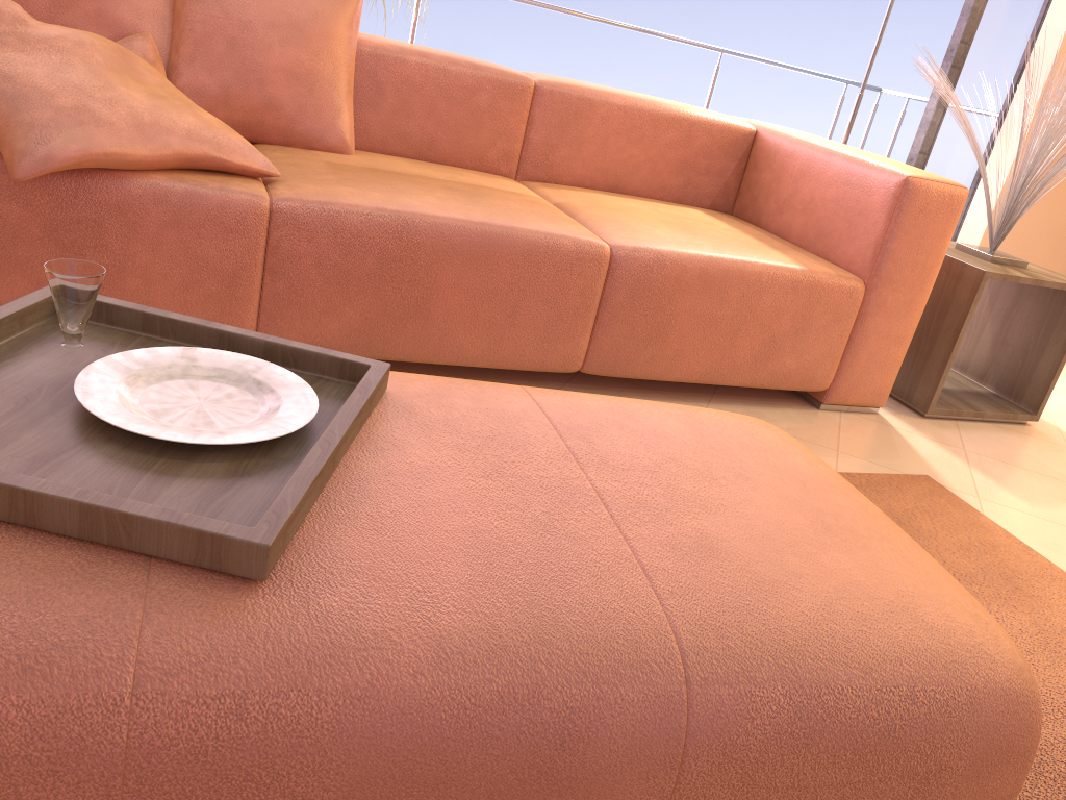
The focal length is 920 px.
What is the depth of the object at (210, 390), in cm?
96.7
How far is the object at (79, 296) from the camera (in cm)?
102.3
